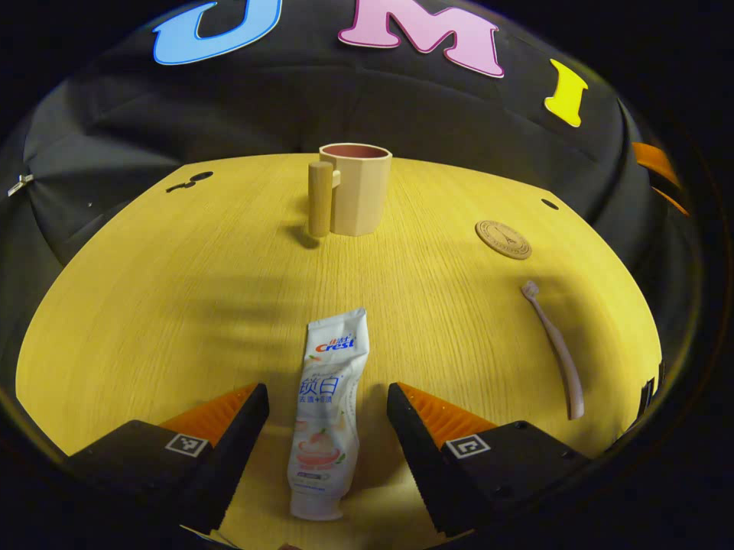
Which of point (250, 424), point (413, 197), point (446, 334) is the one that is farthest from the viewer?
point (413, 197)

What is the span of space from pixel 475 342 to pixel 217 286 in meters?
0.233

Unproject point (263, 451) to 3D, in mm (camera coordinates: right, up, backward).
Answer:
(-58, -123, -102)

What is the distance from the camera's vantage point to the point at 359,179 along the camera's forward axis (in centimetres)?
22.4

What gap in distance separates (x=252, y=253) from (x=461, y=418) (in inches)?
9.37

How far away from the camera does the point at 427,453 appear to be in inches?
2.91

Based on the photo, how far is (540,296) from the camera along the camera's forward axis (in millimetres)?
235

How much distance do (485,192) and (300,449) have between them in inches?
20.85

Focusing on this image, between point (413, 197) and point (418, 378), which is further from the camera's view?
point (413, 197)

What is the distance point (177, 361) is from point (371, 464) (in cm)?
16.1

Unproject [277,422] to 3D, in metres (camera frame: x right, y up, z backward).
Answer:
(-0.052, -0.105, -0.119)

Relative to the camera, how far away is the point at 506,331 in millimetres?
194

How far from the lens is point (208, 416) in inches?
3.15

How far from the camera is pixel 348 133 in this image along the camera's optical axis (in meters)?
0.457

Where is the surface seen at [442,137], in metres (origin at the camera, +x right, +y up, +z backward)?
(0.186, 0.355, -0.461)

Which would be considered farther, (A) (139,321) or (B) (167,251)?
(B) (167,251)

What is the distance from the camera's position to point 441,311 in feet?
0.674

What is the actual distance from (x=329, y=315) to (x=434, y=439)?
0.132m

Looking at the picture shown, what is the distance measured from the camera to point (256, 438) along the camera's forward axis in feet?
0.311

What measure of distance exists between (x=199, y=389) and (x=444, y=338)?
0.190 metres

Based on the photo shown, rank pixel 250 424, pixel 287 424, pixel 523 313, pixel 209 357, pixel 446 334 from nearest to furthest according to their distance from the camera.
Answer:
pixel 250 424 < pixel 287 424 < pixel 209 357 < pixel 446 334 < pixel 523 313

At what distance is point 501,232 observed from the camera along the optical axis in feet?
1.049

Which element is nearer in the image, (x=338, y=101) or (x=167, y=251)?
(x=167, y=251)
